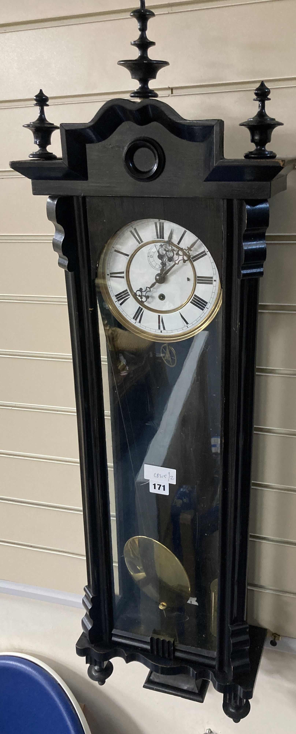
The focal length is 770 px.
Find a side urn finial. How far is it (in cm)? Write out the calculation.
Location: (261, 125)
Opposite edges: (260, 157), (262, 81)
Size in pixels = sqrt((262 - 260)^2 + (157 - 81)^2) = 76 px
True size: about 9.5 cm
Distance = focal length * true size / size in pixels = 770 * 9.5 / 76 = 96.2 cm
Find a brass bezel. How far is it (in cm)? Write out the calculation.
Location: (134, 326)
Opposite edges: (96, 278), (199, 331)
Size in pixels = sqrt((199 - 96)^2 + (331 - 278)^2) = 116 px
True size: about 16.4 cm
Distance = focal length * true size / size in pixels = 770 * 16.4 / 116 = 108.9 cm
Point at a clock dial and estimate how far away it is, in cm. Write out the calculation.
Location: (159, 280)
Opposite edges: (114, 236), (205, 326)
Size in pixels = sqrt((205 - 114)^2 + (326 - 236)^2) = 128 px
True size: about 17.7 cm
Distance = focal length * true size / size in pixels = 770 * 17.7 / 128 = 106.5 cm
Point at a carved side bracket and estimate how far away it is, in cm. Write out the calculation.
Location: (254, 239)
Opposite edges: (250, 277), (258, 201)
Size in pixels = sqrt((258 - 250)^2 + (277 - 201)^2) = 76 px
True size: about 9.7 cm
Distance = focal length * true size / size in pixels = 770 * 9.7 / 76 = 98.3 cm
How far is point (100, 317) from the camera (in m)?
1.119
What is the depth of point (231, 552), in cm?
115.2
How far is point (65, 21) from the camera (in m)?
1.177
